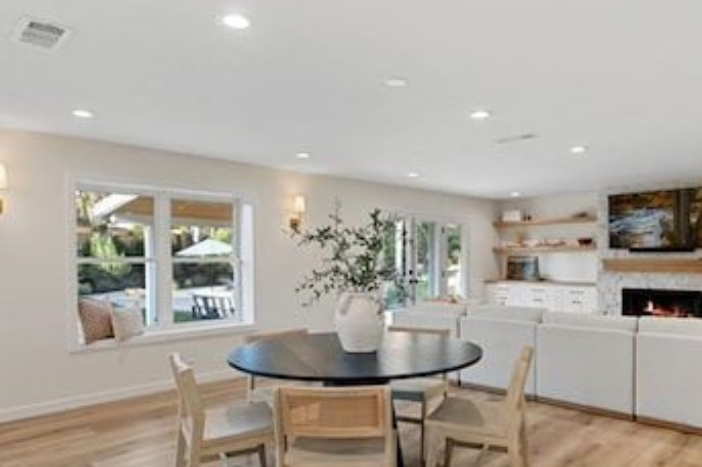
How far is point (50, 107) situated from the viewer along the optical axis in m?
3.97

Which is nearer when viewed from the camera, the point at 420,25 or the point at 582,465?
the point at 420,25

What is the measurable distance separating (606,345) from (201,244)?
13.9 ft

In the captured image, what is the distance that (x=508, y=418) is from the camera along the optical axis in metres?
2.62

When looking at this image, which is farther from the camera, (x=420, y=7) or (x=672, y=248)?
(x=672, y=248)

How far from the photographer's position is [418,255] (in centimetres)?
838

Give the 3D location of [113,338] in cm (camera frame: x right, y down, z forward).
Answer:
(-221, 101, 506)

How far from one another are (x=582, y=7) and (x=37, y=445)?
436cm

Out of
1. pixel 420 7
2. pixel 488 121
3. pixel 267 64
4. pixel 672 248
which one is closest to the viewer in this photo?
pixel 420 7

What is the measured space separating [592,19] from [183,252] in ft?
15.2

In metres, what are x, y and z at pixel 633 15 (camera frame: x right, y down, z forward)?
(1.28, -0.97, 2.30)

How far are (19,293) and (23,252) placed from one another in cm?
34

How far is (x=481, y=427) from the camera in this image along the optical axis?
2.64 metres

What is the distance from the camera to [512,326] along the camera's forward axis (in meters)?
4.74

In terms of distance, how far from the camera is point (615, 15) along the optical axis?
2.31 meters

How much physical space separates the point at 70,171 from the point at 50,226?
520 mm

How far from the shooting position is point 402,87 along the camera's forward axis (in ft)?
11.0

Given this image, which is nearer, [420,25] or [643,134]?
[420,25]

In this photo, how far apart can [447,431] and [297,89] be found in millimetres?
2257

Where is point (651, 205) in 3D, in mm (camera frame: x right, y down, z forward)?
(4368, -389, 7197)

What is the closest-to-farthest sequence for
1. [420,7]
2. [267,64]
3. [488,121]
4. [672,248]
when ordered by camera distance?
[420,7]
[267,64]
[488,121]
[672,248]

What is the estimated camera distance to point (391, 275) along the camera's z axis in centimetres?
335

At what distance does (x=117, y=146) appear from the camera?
5.15m
